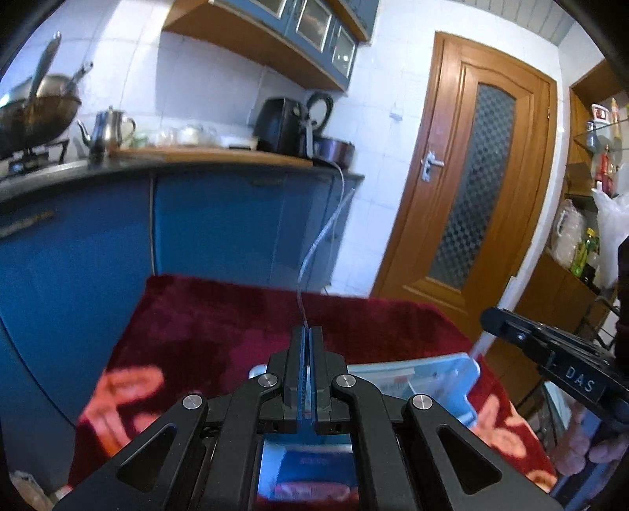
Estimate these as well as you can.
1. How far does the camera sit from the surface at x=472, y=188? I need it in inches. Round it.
43 in
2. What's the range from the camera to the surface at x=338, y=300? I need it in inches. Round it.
17 in
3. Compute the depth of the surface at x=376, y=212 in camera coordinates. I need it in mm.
1424 mm
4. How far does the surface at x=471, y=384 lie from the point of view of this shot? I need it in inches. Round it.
7 in
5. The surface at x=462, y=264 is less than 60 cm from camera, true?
no
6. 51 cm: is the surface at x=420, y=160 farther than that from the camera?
yes
